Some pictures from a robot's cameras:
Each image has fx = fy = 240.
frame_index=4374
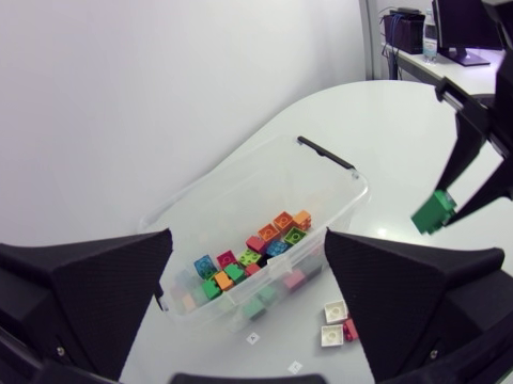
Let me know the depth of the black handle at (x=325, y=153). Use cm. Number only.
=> 32.6
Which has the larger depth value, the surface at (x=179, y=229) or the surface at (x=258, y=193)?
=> surface at (x=258, y=193)
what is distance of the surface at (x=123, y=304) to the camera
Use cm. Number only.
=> 6.1
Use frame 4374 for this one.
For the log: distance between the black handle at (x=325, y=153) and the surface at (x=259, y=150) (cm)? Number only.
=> 10.2
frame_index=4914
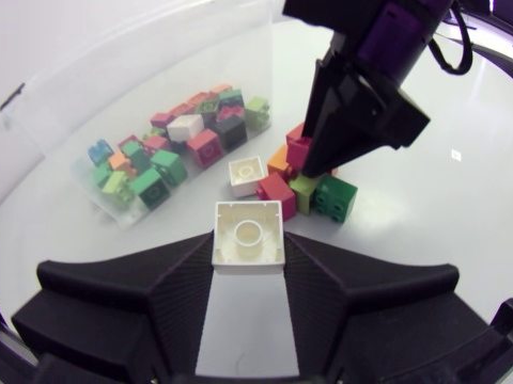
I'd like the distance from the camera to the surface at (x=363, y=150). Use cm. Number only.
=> 15.0
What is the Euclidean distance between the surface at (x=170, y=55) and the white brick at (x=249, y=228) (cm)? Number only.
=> 13.8
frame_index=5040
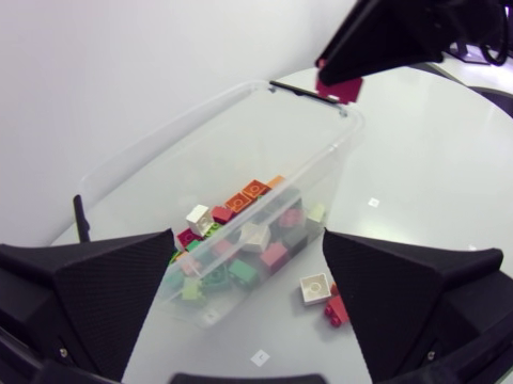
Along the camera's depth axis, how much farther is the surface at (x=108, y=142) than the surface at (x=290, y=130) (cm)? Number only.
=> 11.5
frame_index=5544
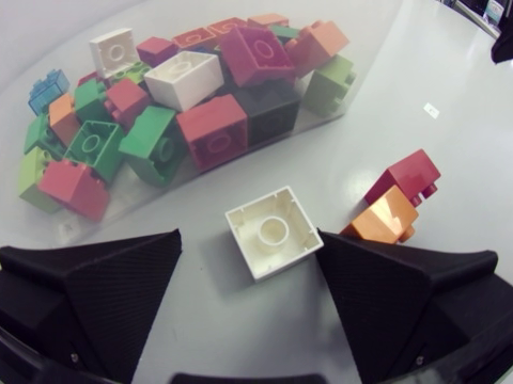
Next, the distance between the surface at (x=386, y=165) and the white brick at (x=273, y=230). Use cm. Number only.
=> 8.8
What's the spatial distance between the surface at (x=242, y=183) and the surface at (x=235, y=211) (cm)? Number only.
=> 3.6
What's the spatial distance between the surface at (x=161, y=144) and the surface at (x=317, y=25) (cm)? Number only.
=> 8.1
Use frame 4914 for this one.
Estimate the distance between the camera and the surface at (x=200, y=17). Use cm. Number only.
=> 14.3
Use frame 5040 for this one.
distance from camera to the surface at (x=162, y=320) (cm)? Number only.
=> 28.0
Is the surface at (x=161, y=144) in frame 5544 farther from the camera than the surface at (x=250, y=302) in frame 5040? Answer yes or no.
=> no
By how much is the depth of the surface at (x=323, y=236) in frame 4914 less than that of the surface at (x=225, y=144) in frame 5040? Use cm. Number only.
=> 13.0
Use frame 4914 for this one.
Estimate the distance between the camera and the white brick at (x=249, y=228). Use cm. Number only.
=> 11.0
